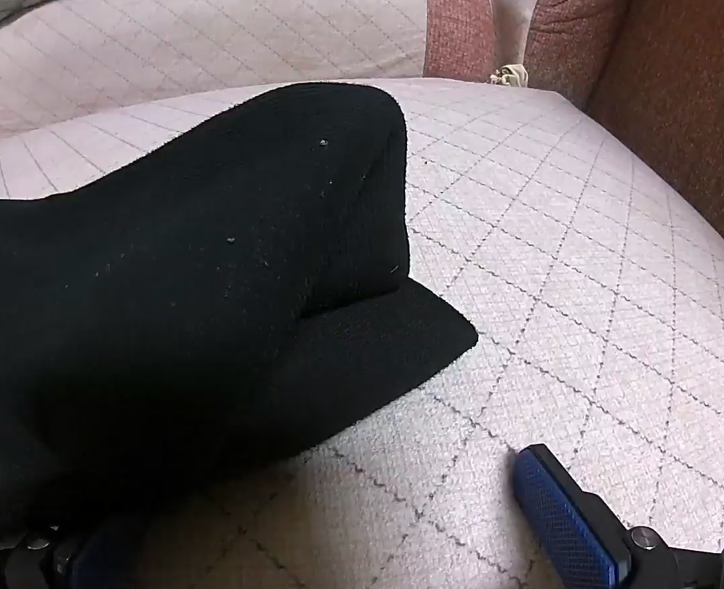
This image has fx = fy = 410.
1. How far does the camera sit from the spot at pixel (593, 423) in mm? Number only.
120
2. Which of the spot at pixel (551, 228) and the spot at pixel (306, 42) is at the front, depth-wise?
spot at pixel (551, 228)
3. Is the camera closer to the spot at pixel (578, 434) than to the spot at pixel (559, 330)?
Yes.
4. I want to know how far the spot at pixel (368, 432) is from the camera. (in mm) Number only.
117
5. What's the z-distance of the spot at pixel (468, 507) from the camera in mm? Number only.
100
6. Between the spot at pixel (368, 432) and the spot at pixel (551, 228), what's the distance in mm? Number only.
151
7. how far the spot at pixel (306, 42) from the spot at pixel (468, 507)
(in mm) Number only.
456
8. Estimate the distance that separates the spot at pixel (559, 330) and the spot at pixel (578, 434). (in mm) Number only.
46
